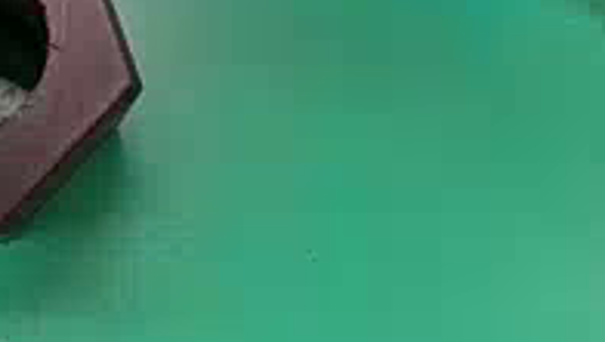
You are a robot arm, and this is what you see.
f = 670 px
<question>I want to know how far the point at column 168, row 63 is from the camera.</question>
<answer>Along the camera's viewing axis, the point at column 168, row 63 is 22.9 centimeters out.</answer>
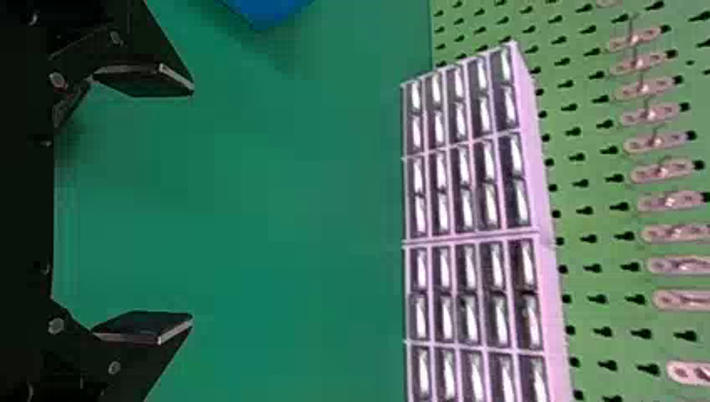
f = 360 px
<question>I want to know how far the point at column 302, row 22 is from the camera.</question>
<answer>Along the camera's viewing axis, the point at column 302, row 22 is 51.5 centimeters out.</answer>
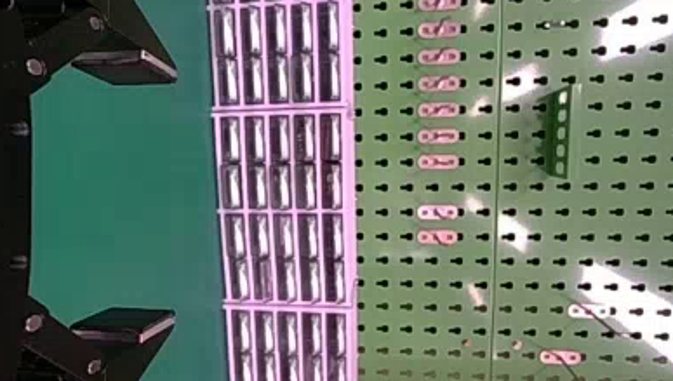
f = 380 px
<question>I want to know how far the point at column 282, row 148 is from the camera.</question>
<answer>Along the camera's viewing axis, the point at column 282, row 148 is 61.1 centimeters out.</answer>
